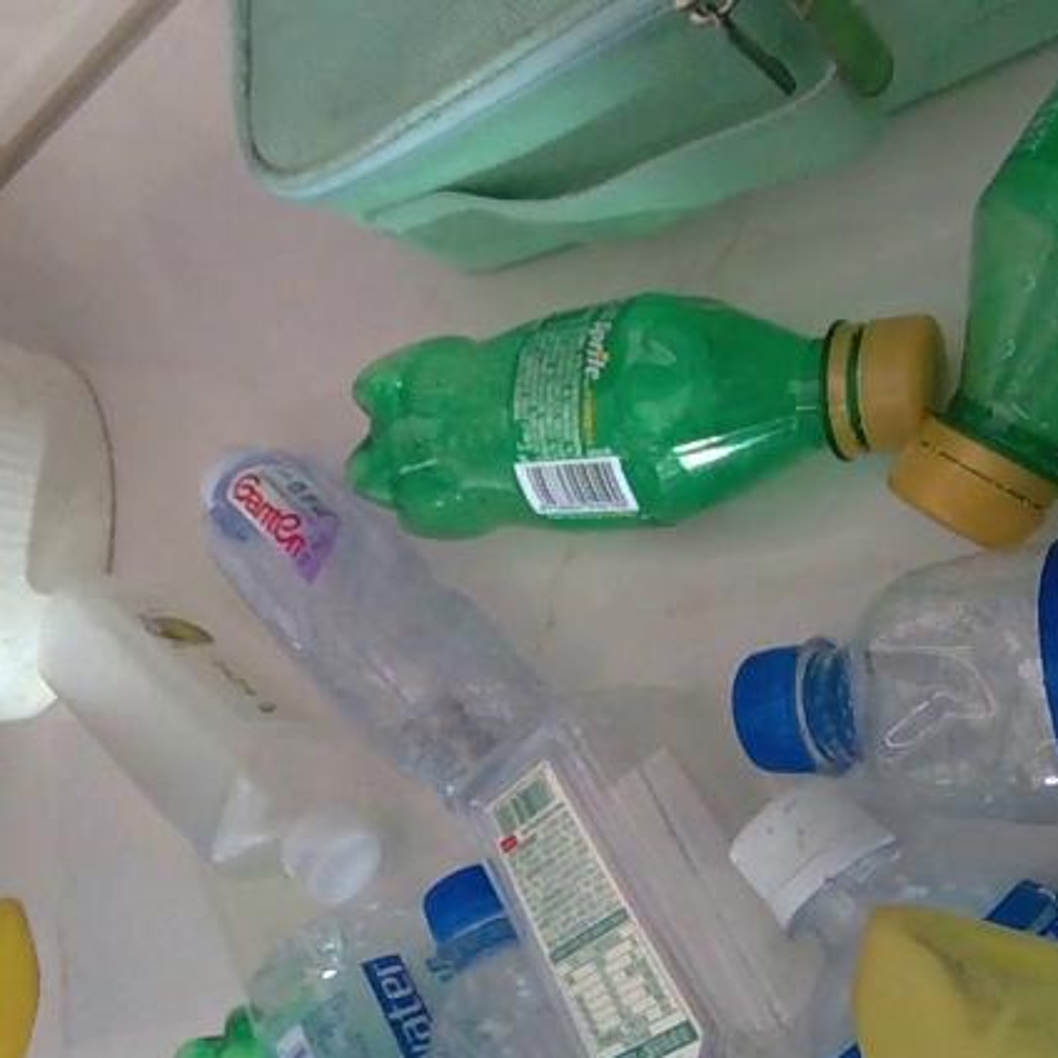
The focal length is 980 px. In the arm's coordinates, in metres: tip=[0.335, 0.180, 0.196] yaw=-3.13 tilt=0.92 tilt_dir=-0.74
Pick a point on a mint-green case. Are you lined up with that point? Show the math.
Mint-green case: at (482, 131)
Spot straight below the gripper: (935, 826)
Offset right in the picture ≈ -0.085 m
Offset up in the picture ≈ 0.165 m
Picture right, in the arm's axes = (cos(yaw), sin(yaw)) = (cos(-3.13), sin(-3.13)) = (-1.000, -0.012)
Picture up, in the arm's axes = (-sin(yaw), cos(yaw)) = (0.012, -1.000)
Move = offset right × picture right + offset up × picture up = -0.085 × (-1.000, -0.012) + 0.165 × (0.012, -1.000) = (0.087, -0.164) m
Target = tip + move = (0.335, 0.180) + (0.087, -0.164) = (0.422, 0.016) m
Distance to move = √(0.087² + (-0.164)²) = 0.186 m
Lined up (within 0.02 m)? 0.186 ≥ 0.02, so no
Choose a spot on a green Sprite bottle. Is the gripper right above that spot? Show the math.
Green Sprite bottle: at (640, 410)
Spot straight below the gripper: (935, 826)
Offset right in the picture ≈ -0.057 m
Offset up in the picture ≈ 0.094 m
Picture right, in the arm's axes = (cos(yaw), sin(yaw)) = (cos(-3.13), sin(-3.13)) = (-1.000, -0.012)
Picture up, in the arm's axes = (-sin(yaw), cos(yaw)) = (0.012, -1.000)
Move = offset right × picture right + offset up × picture up = -0.057 × (-1.000, -0.012) + 0.094 × (0.012, -1.000) = (0.058, -0.093) m
Target = tip + move = (0.335, 0.180) + (0.058, -0.093) = (0.393, 0.087) m
Distance to move = √(0.058² + (-0.093)²) = 0.110 m
Lined up (within 0.02 m)? 0.110 ≥ 0.02, so no
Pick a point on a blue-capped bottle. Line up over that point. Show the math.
Blue-capped bottle: at (1031, 684)
Spot straight below the gripper: (935, 826)
Offset right in the picture ≈ 0.021 m
Offset up in the picture ≈ 0.028 m
Picture right, in the arm's axes = (cos(yaw), sin(yaw)) = (cos(-3.13), sin(-3.13)) = (-1.000, -0.012)
Picture up, in the arm's axes = (-sin(yaw), cos(yaw)) = (0.012, -1.000)
Move = offset right × picture right + offset up × picture up = 0.021 × (-1.000, -0.012) + 0.028 × (0.012, -1.000) = (-0.021, -0.028) m
Target = tip + move = (0.335, 0.180) + (-0.021, -0.028) = (0.314, 0.152) m
Distance to move = √((-0.021)² + (-0.028)²) = 0.035 m
Lined up already (within 0.02 m)? 0.035 ≥ 0.02, so no
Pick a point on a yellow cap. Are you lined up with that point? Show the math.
Yellow cap: at (971, 487)
Spot straight below the gripper: (935, 826)
Offset right in the picture ≈ 0.011 m
Offset up in the picture ≈ 0.067 m
Picture right, in the arm's axes = (cos(yaw), sin(yaw)) = (cos(-3.13), sin(-3.13)) = (-1.000, -0.012)
Picture up, in the arm's axes = (-sin(yaw), cos(yaw)) = (0.012, -1.000)
Move = offset right × picture right + offset up × picture up = 0.011 × (-1.000, -0.012) + 0.067 × (0.012, -1.000) = (-0.010, -0.067) m
Target = tip + move = (0.335, 0.180) + (-0.010, -0.067) = (0.325, 0.113) m
Distance to move = √((-0.010)² + (-0.067)²) = 0.068 m
Lined up (within 0.02 m)? 0.068 ≥ 0.02, so no
